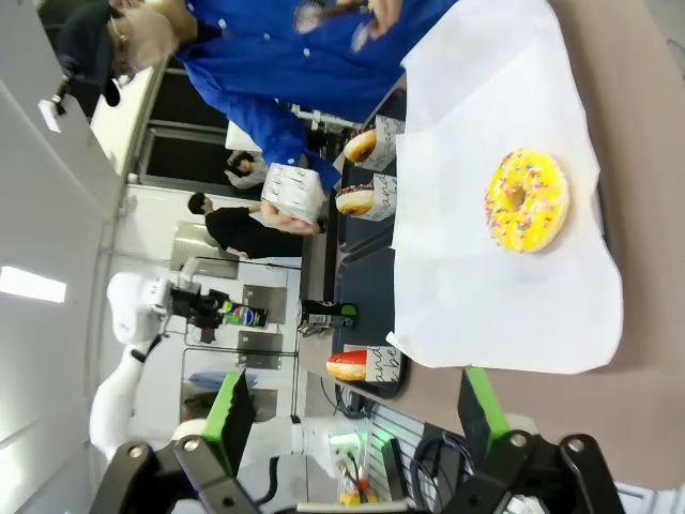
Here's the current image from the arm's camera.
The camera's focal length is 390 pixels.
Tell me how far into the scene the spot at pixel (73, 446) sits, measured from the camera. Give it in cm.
Approximately 242.8 cm.
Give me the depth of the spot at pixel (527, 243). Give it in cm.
Approximately 28.0 cm.
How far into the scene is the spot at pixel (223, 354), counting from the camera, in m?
Approximately 3.341 m.
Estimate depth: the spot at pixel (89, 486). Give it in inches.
Approximately 106.2 in.
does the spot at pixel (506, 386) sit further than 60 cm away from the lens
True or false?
False.
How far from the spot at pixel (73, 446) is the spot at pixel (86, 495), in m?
Approximately 0.665 m.
